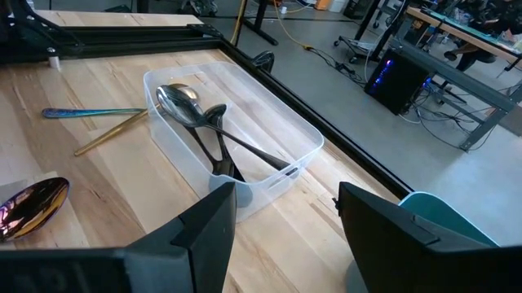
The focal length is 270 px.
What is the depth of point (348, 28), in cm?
465.8
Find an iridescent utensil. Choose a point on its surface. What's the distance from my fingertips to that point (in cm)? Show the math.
Where the fingertips would meet: at (291, 191), depth ≈ 10.9 cm
Iridescent utensil: at (31, 207), depth ≈ 21.8 cm
Forward = object depth − fingertip depth = 21.8 − 10.9 = 10.9 cm
Right of the fingertips ≈ -20.6 cm
Down from the fingertips ≈ 3.2 cm
Distance = √(forward² + right² + down²) = √(10.9² + (-20.6)² + 3.2²) = 23.5 cm
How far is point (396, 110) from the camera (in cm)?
277.9
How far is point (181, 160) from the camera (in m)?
0.311
